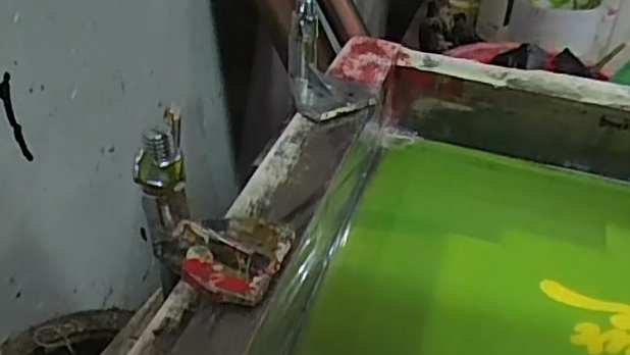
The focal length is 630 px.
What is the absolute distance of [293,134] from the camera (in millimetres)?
271

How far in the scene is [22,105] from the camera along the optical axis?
29.8 centimetres

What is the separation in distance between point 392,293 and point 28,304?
7.78 inches

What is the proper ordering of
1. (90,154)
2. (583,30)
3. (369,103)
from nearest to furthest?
1. (369,103)
2. (90,154)
3. (583,30)

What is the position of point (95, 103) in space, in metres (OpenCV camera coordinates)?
(-0.123, -0.041, 0.353)

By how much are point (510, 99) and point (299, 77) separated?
114mm

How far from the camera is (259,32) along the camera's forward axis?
1.540ft

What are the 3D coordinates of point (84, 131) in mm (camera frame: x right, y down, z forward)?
(-128, -26, 349)

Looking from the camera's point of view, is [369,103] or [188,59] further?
[188,59]

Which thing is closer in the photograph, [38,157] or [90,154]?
[38,157]

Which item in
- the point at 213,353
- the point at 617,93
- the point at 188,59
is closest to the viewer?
the point at 213,353

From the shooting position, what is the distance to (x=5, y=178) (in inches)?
11.72

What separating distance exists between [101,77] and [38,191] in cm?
7.2

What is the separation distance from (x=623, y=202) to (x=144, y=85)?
283mm

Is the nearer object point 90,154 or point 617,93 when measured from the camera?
point 617,93

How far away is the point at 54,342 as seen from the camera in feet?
1.06

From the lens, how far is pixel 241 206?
22.7 centimetres

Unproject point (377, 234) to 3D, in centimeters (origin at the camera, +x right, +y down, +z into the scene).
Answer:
(2.8, 2.5, 28.4)

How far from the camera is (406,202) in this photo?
0.30 meters

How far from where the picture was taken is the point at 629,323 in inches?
9.82

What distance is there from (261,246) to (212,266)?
0.057 ft

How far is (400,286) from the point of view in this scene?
10.14 inches
